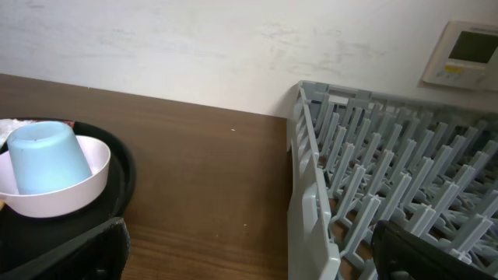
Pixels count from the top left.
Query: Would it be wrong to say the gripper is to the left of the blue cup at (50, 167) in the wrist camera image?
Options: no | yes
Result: yes
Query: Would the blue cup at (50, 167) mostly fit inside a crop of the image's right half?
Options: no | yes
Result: no
